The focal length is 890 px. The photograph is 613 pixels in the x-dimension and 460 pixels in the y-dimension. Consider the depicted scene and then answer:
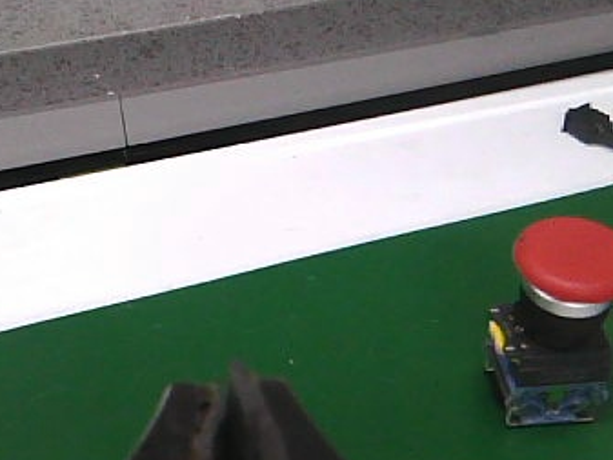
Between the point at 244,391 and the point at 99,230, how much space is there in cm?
42.8

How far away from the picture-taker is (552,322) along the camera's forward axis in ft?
1.030

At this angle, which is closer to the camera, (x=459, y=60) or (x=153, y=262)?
(x=153, y=262)

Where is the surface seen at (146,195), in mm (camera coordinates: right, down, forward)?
(-98, -21, 542)

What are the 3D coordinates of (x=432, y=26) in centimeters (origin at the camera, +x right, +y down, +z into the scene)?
(7.7, -12.7, 56.7)

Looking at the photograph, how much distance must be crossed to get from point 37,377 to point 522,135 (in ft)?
1.192

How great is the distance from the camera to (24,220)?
20.59 inches

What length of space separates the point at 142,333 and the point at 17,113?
0.212 metres

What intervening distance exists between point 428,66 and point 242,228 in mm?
179

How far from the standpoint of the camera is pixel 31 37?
1.628ft

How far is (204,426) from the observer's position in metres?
0.096

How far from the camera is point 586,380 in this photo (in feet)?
1.044

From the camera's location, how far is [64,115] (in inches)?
20.96

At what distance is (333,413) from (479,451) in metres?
0.054

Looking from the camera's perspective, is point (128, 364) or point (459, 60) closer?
point (128, 364)

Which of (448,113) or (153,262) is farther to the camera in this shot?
(448,113)

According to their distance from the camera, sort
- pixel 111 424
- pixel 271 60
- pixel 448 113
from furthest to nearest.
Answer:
pixel 448 113
pixel 271 60
pixel 111 424

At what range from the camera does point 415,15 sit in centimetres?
55.7

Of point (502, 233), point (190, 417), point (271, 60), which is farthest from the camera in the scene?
point (271, 60)

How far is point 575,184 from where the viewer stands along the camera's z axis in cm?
55.3

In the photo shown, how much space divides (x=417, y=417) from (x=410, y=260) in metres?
0.086

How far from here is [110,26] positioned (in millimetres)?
505

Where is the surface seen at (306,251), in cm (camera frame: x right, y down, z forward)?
(0.0, 1.2, 50.7)
